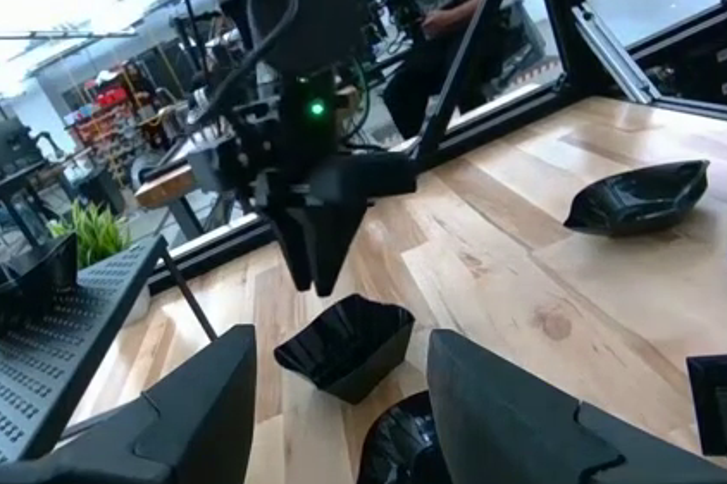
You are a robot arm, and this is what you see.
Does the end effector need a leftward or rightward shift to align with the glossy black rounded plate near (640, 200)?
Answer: right
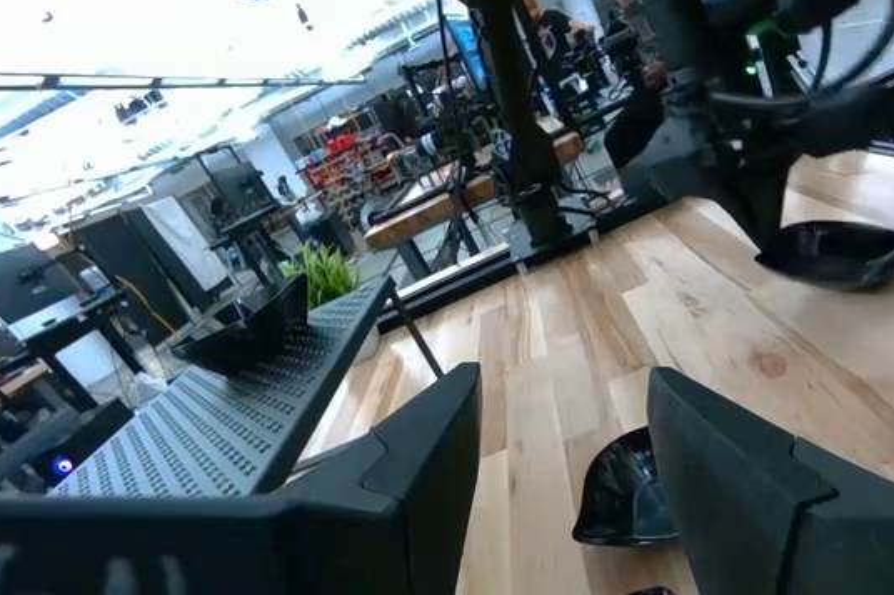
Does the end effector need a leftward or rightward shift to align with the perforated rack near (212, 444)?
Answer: left
